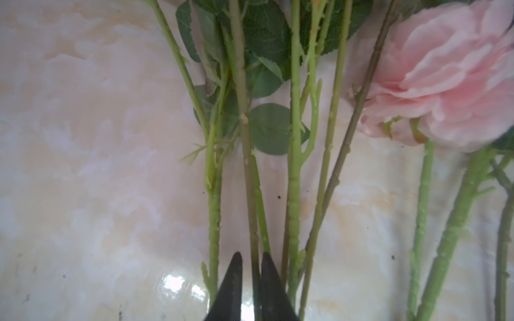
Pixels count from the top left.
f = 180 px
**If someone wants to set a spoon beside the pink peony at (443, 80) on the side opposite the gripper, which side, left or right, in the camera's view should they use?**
right

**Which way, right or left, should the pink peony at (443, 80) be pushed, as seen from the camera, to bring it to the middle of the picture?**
left

